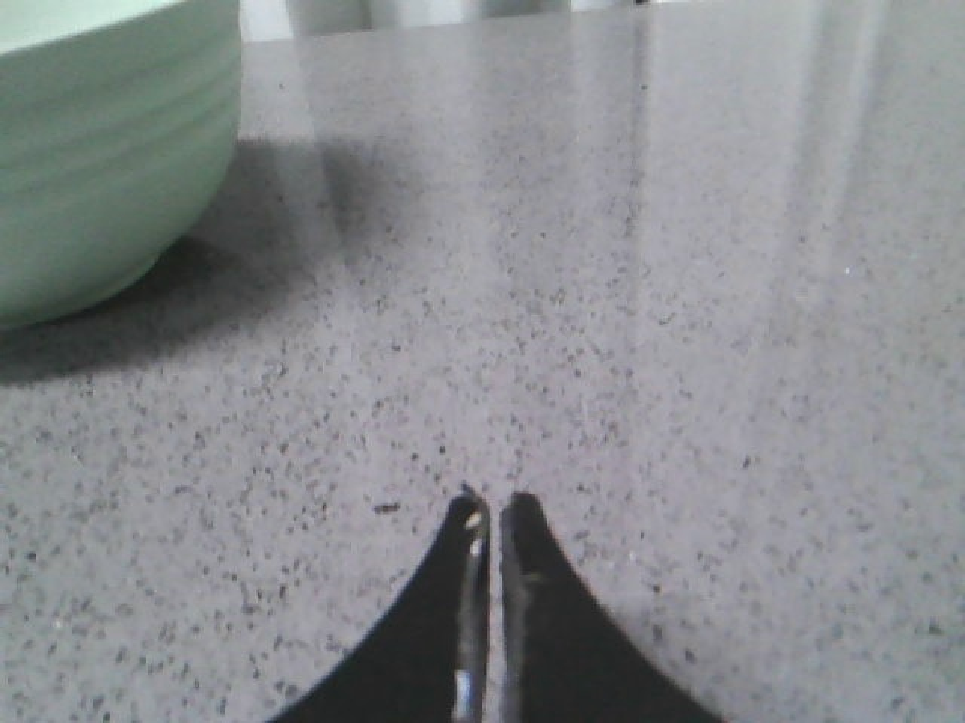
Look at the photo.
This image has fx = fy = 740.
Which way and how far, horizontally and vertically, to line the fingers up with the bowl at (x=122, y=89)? 0.098 m to the left and 0.065 m up in the tool frame.
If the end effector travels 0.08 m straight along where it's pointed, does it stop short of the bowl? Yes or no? yes
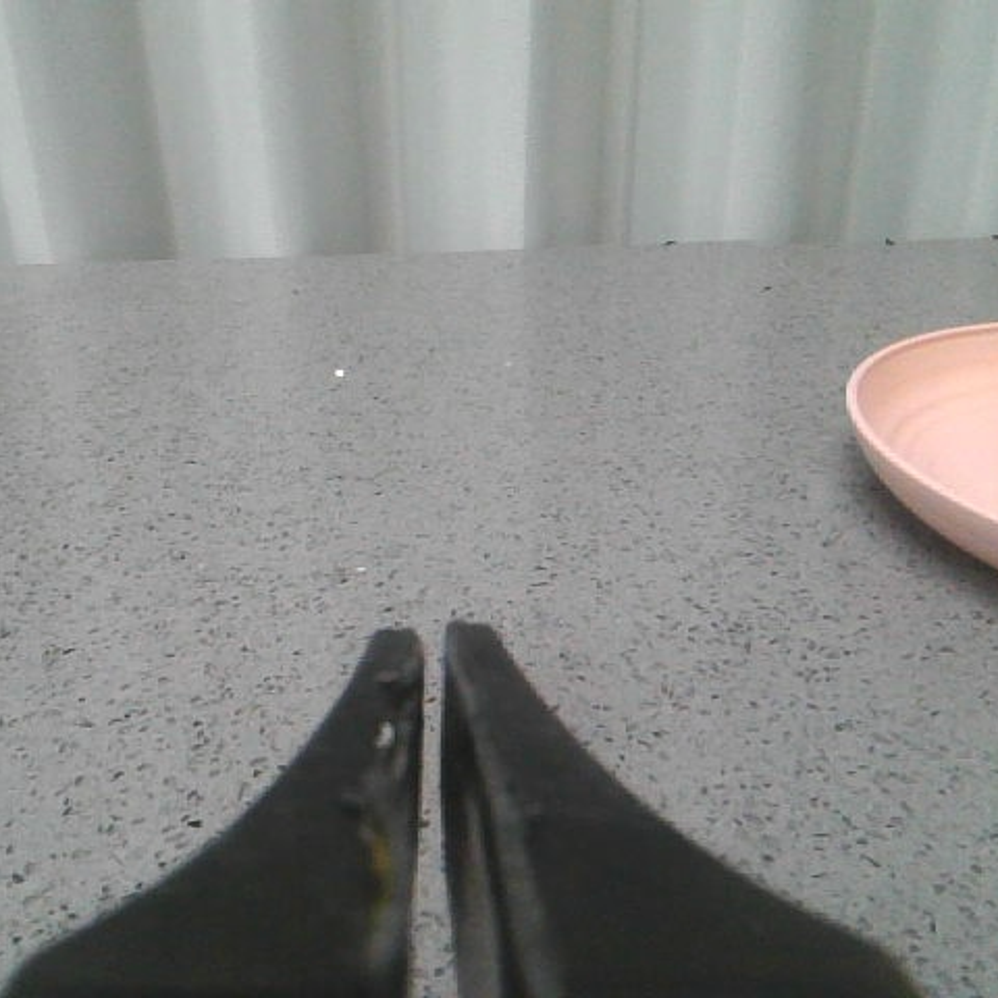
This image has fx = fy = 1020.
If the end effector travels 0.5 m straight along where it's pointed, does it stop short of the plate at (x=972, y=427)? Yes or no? no
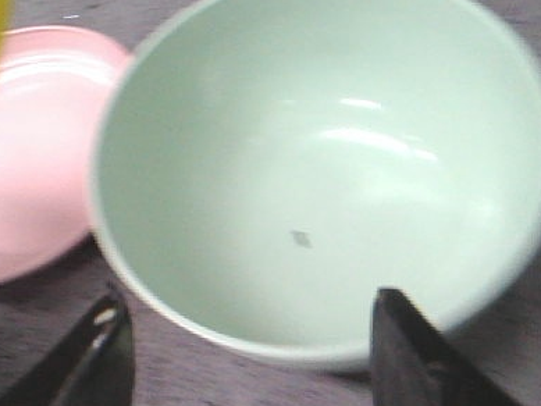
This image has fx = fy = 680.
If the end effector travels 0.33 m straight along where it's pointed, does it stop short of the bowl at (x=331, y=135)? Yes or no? no
